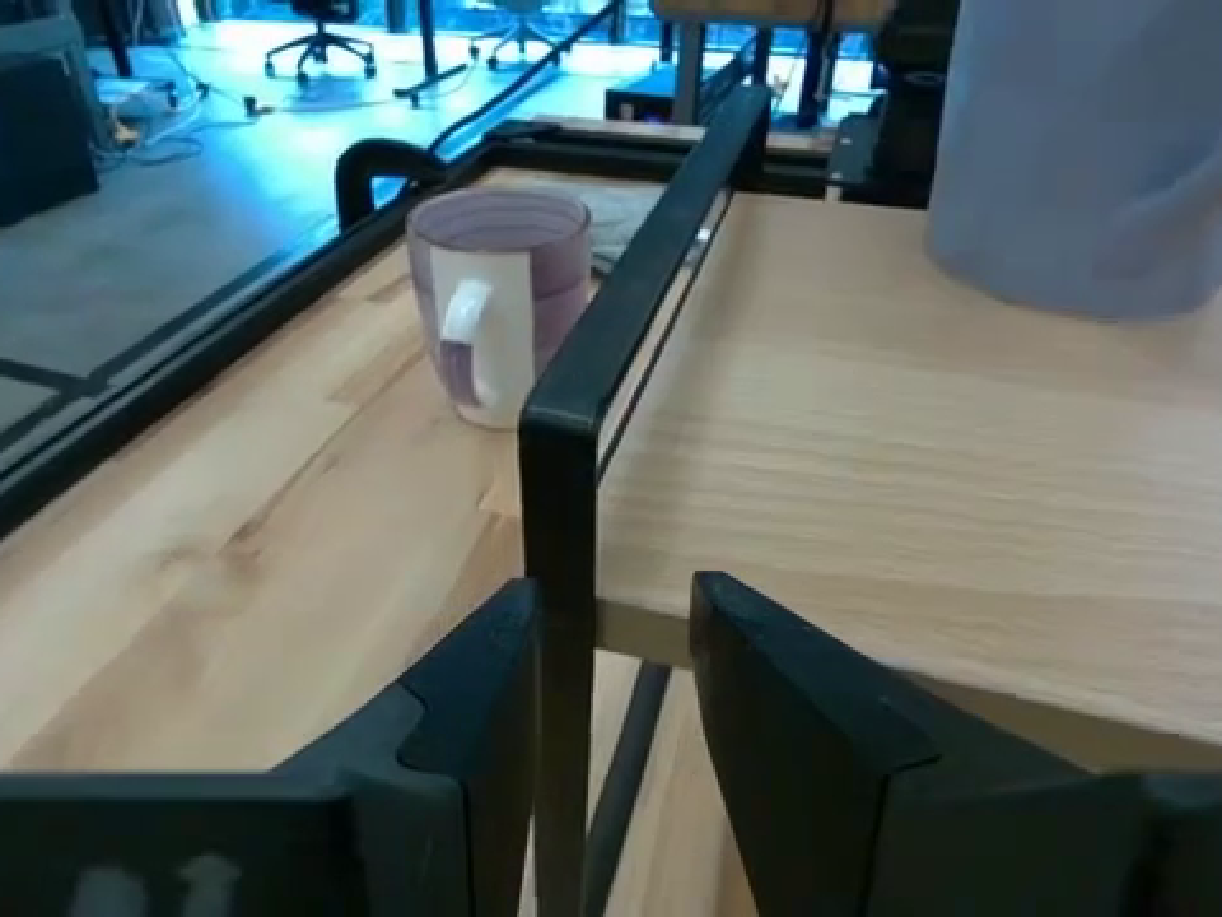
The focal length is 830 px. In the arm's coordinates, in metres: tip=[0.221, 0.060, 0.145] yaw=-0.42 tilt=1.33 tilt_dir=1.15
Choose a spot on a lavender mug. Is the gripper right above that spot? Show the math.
Lavender mug: at (497, 306)
Where the gripper would land: (606, 679)
Gap right in the image ≈ -0.028 m
Gap up in the image ≈ 0.262 m
Image right, in the arm's axes = (cos(yaw), sin(yaw)) = (cos(-0.42), sin(-0.42)) = (0.913, -0.408)
Image up, in the arm's axes = (-sin(yaw), cos(yaw)) = (0.408, 0.913)
Move = gap right × image right + gap up × image up = -0.028 × (0.913, -0.408) + 0.262 × (0.408, 0.913) = (0.081, 0.251) m
Target = tip + move = (0.221, 0.060) + (0.081, 0.251) = (0.302, 0.311) m
Length of the move = √(0.081² + 0.251²) = 0.264 m
Lined up (within 0.02 m)? 0.264 ≥ 0.02, so no
